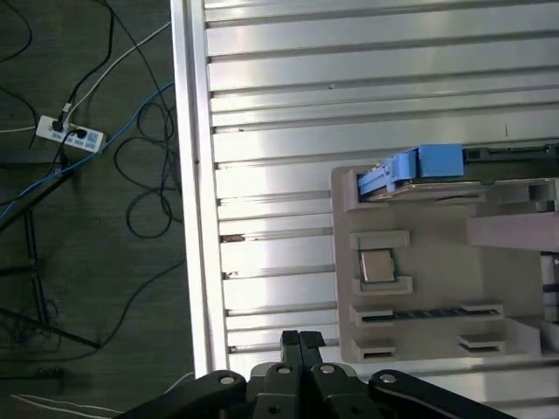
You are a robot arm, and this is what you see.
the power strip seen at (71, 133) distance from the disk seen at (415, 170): 1309 mm.
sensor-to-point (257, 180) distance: 376 mm.
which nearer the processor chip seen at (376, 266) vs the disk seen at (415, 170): The disk.
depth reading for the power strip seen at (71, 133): 1206 mm.
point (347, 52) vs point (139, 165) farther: Point (139, 165).
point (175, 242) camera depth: 1213 mm.
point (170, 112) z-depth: 1222 mm.
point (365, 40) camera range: 380 mm.
